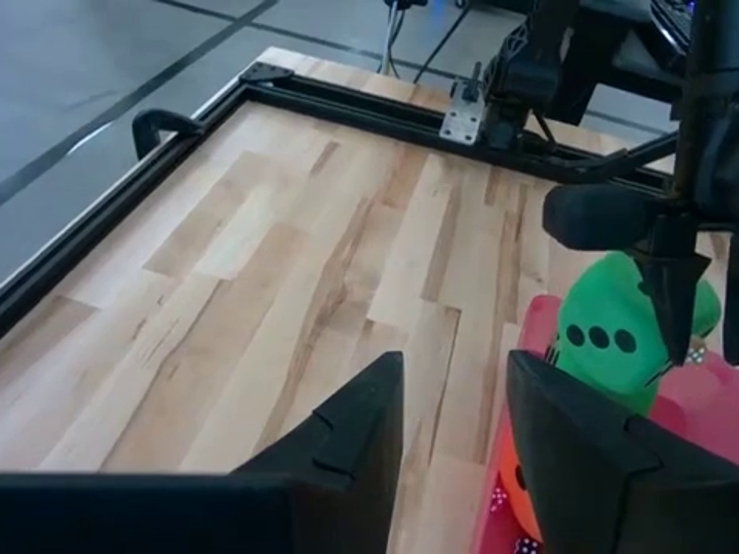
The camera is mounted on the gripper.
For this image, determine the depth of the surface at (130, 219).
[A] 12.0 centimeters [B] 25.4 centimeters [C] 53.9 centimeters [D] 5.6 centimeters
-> [C] 53.9 centimeters
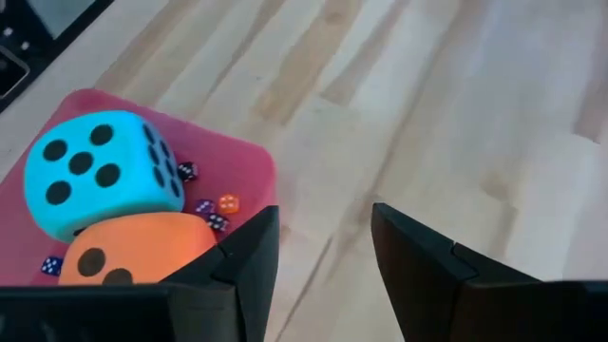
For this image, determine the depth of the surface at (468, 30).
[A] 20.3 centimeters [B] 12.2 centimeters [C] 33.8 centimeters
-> [C] 33.8 centimeters
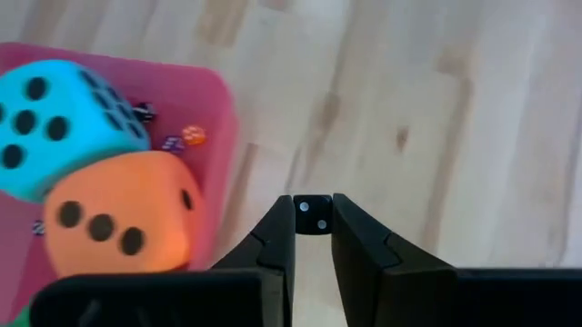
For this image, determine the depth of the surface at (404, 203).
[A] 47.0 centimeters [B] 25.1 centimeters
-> [B] 25.1 centimeters
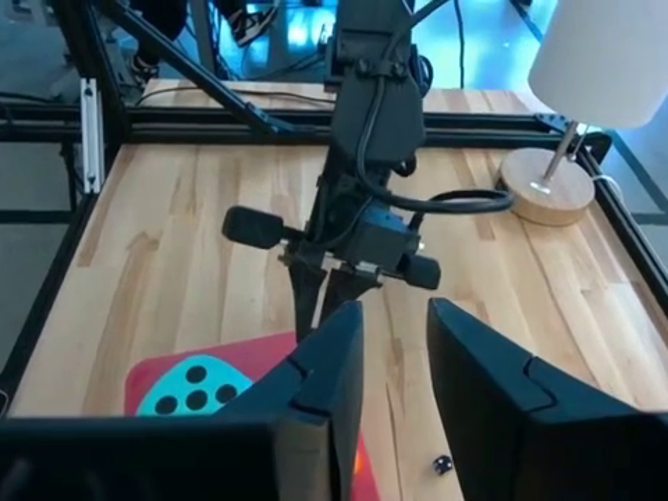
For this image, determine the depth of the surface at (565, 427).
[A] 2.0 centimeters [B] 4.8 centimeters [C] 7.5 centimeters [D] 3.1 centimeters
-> [B] 4.8 centimeters
